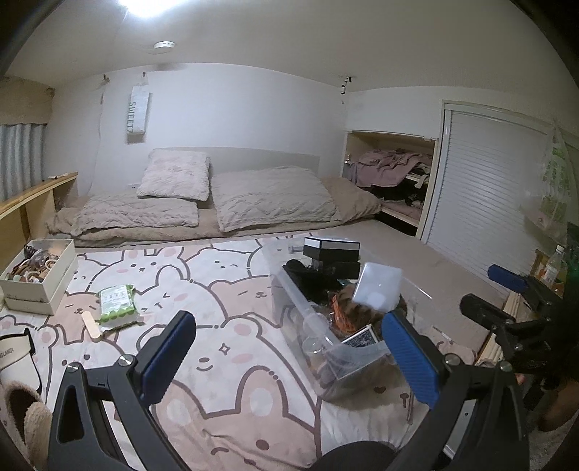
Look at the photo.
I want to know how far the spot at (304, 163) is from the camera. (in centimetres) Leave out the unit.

154.0

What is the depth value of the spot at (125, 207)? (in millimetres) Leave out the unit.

837

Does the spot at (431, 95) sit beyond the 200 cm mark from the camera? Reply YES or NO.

NO.

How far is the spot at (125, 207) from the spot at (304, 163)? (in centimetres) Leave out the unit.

120.7

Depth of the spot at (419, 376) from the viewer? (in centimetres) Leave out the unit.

6.9

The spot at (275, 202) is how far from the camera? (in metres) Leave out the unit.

1.148

